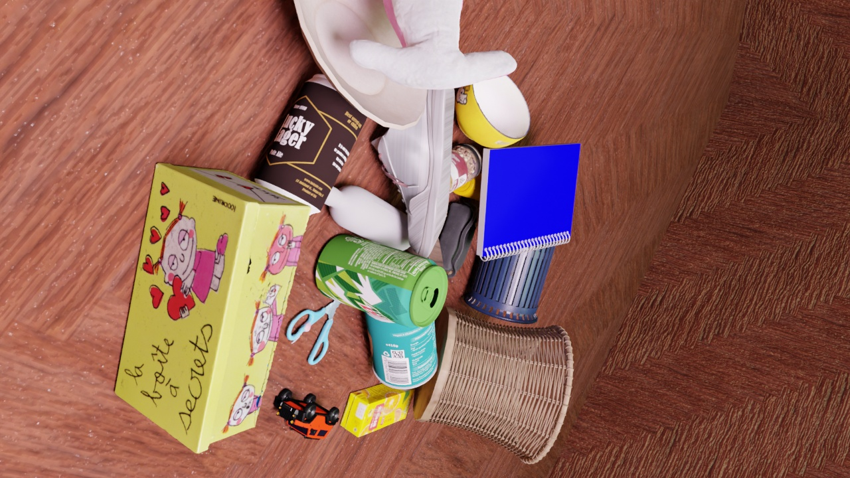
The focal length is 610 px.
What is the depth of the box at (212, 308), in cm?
53.3
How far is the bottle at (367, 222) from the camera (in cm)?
73.8
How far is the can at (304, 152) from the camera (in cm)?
61.0
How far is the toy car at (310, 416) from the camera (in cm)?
78.5
